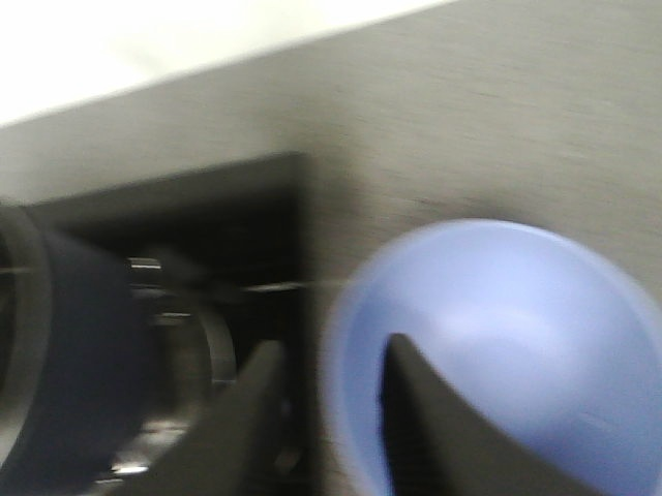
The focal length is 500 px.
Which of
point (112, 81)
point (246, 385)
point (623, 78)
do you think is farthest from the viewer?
point (112, 81)

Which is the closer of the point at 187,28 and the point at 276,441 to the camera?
the point at 276,441

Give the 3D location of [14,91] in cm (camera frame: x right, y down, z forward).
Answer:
(-29.0, -13.2, 46.3)

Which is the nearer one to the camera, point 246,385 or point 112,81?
point 246,385

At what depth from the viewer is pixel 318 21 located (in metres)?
0.42

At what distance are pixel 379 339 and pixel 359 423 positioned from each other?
46 millimetres

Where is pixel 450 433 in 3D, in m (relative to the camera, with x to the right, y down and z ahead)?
(0.017, 0.029, 0.074)

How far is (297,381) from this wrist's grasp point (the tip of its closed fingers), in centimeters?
21.8

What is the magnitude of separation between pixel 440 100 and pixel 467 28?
6.4 centimetres

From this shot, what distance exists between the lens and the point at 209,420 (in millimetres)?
80

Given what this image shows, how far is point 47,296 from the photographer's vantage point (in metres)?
0.22

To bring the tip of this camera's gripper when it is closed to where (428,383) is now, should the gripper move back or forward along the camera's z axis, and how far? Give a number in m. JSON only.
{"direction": "back", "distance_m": 0.028}

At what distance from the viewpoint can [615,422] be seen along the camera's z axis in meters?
0.23

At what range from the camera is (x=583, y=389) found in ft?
0.85

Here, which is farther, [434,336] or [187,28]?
[187,28]

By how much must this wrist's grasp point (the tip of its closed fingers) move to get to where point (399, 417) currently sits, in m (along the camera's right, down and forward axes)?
(0.011, 0.001, -0.025)

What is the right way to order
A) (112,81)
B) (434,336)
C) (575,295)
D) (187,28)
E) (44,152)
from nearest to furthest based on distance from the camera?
1. (575,295)
2. (434,336)
3. (187,28)
4. (112,81)
5. (44,152)

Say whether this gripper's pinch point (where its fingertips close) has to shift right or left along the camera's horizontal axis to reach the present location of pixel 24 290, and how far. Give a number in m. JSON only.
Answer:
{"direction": "left", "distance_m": 0.138}

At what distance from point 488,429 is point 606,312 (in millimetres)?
182

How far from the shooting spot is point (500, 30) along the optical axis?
1.224 feet

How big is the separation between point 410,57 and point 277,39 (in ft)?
0.39

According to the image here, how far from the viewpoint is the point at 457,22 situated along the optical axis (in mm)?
389

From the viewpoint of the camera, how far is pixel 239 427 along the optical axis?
7.7 cm

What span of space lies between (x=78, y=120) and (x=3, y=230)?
0.30m

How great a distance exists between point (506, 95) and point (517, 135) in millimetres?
34

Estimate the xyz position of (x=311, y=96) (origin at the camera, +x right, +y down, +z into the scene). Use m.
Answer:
(-0.019, -0.114, 0.411)

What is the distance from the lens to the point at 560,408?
26.5 centimetres
